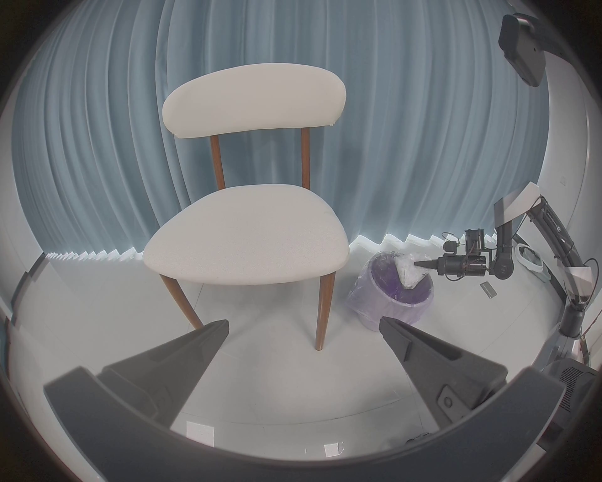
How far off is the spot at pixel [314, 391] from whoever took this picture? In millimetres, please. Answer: 393 millimetres
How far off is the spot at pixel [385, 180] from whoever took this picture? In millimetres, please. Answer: 724 millimetres
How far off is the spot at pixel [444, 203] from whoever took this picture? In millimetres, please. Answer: 785 millimetres
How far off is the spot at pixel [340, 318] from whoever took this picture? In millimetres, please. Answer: 604 millimetres
